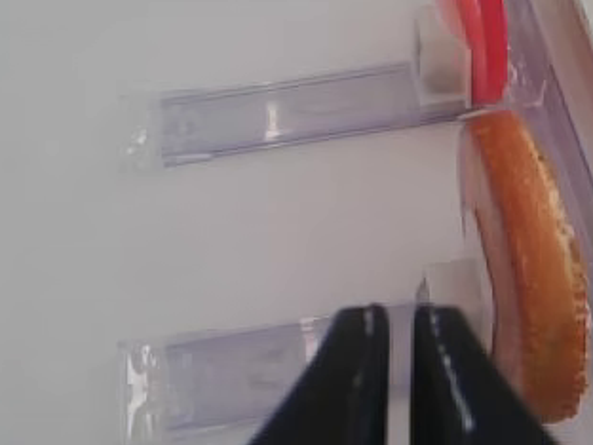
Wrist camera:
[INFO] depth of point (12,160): 42.6 cm
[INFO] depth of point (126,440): 35.4 cm
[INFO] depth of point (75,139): 42.6 cm
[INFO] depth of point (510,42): 40.9 cm
